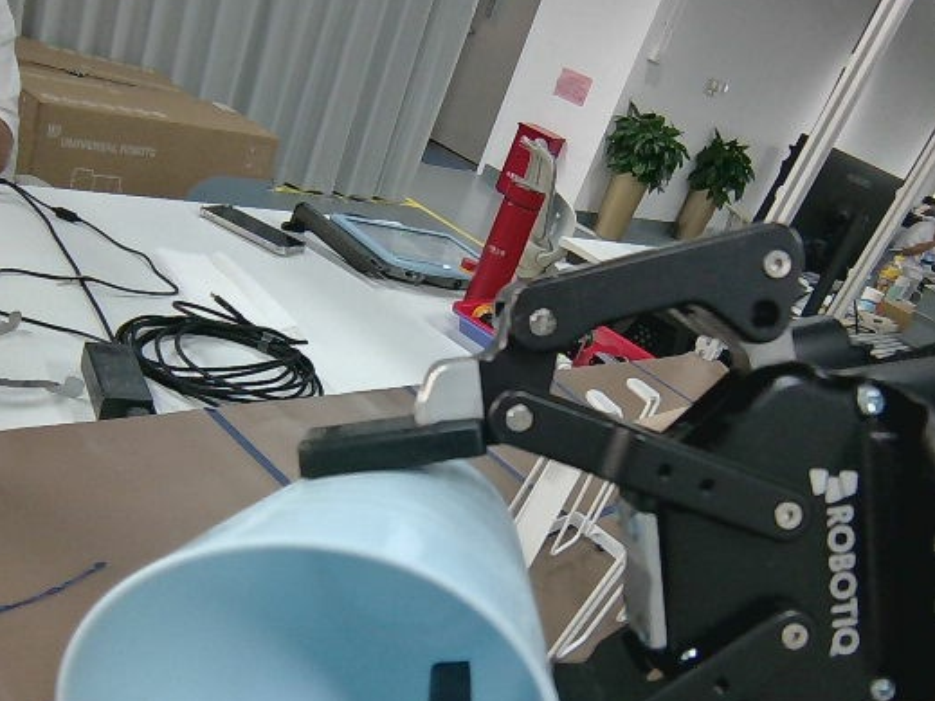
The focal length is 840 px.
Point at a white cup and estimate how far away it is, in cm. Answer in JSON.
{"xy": [260, 660], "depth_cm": 18.5}
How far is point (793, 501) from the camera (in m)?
0.169
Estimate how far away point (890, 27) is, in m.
1.172
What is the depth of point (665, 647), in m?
0.176
